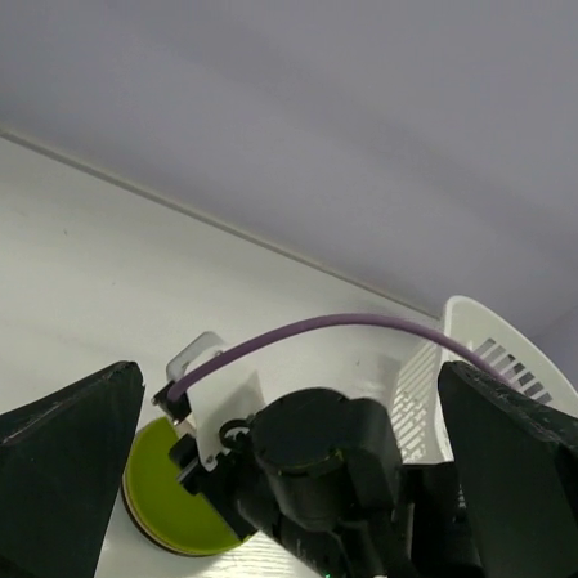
The range from the camera to the lime green plate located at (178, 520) is 0.47 meters.
Measured left/right from the fingertips, the lime green plate sits 0.12 meters left.
